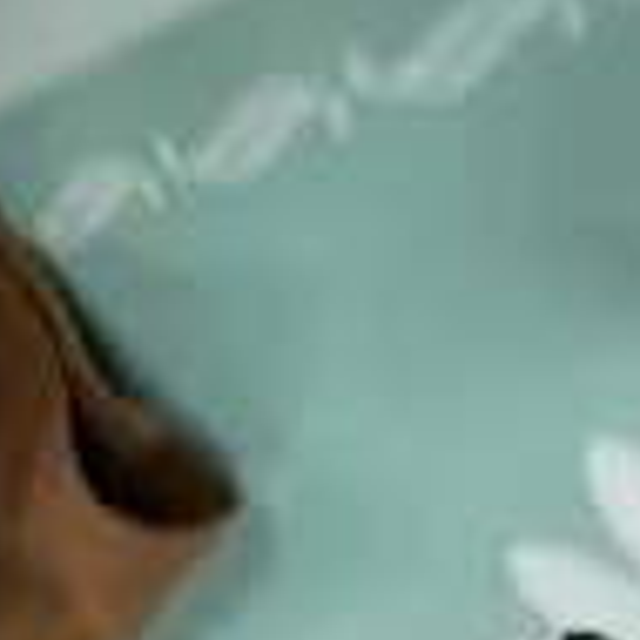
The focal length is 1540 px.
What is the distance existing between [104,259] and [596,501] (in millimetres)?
87

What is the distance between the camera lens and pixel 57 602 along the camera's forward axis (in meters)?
0.28

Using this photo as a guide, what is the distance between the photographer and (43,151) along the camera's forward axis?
24.5 centimetres

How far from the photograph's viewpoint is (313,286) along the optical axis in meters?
0.23

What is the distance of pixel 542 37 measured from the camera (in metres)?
0.20

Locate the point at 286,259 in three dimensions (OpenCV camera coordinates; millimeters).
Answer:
(-5, -9, 231)

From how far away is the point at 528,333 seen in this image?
215mm

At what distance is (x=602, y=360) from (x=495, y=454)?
0.02 meters

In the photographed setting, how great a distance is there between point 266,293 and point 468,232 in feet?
0.12

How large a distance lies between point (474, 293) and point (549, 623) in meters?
0.05

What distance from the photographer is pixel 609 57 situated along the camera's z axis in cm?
19.4

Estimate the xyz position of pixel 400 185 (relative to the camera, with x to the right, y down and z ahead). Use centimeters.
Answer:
(1.1, -1.9, 21.6)

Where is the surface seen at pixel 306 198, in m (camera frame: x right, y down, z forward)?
(-0.002, -0.018, 0.225)

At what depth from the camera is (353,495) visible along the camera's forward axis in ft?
0.80

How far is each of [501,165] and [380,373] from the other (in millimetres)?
40

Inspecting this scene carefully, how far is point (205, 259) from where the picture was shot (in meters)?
0.24

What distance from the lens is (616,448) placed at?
216 millimetres

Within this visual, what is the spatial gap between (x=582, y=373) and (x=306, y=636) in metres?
0.08
